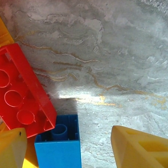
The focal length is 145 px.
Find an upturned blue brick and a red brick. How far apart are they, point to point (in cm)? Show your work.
Upturned blue brick: at (58, 149), depth: about 9.9 cm
Red brick: at (10, 88), depth: about 9.5 cm
Offset across the image: about 5.2 cm
Depth offset = 9.9 - 9.5 = 0.4 cm
Distance = sqrt(offset across the image^2 + depth offset^2) = sqrt(5.2^2 + 0.4^2) = 5.2 cm
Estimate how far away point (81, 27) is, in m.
0.10
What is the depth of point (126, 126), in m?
0.13
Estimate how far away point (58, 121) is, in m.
0.12
